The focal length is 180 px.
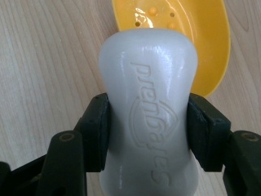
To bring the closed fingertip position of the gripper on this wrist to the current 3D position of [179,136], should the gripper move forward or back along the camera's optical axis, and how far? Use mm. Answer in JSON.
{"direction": "back", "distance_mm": 33}

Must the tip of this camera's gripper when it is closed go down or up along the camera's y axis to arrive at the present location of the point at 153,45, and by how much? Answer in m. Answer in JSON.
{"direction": "up", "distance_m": 0.029}

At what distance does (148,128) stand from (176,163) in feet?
0.07

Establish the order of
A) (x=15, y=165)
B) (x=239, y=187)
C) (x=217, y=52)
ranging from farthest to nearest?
(x=15, y=165) > (x=217, y=52) > (x=239, y=187)

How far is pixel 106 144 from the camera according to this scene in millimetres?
81

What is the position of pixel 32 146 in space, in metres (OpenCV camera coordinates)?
(-0.092, 0.046, 0.167)

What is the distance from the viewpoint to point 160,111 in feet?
0.25

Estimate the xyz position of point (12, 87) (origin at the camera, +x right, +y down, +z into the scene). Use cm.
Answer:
(-11.2, -1.0, 16.9)

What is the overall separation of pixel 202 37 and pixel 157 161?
0.11m

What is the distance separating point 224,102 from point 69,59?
6.18 inches

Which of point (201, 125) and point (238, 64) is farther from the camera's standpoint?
point (238, 64)

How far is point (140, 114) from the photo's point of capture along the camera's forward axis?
0.250 feet

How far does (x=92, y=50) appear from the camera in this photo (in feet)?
0.57

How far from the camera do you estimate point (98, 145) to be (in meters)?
0.07

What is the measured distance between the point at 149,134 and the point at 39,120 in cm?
13.2

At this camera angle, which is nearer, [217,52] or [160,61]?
[160,61]

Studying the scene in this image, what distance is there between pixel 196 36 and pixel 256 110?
98 mm

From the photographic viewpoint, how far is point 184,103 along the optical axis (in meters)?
0.08

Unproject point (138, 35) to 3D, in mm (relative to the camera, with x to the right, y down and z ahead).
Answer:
(3, -27, 77)

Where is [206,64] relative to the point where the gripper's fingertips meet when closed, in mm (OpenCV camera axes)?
(48, -33, 23)

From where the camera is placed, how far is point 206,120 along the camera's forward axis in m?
0.07

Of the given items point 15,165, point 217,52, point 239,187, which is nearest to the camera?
point 239,187

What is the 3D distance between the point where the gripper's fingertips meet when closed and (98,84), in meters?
0.07

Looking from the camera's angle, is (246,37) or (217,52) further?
(246,37)

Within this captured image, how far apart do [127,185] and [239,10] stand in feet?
0.65

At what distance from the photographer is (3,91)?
169 millimetres

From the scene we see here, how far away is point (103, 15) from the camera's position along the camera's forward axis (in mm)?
175
